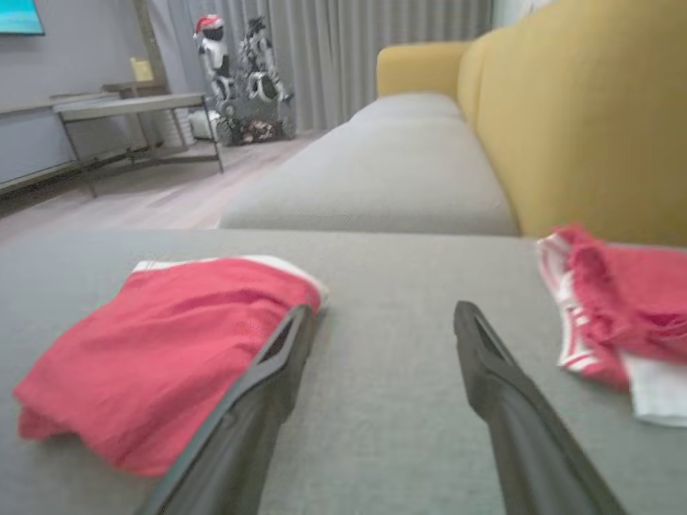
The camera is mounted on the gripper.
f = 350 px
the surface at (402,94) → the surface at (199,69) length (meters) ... 2.17
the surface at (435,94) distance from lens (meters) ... 2.49
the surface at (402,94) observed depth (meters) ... 2.64
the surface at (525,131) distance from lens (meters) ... 0.64
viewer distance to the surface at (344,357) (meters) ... 0.23
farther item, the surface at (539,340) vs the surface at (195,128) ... surface at (195,128)
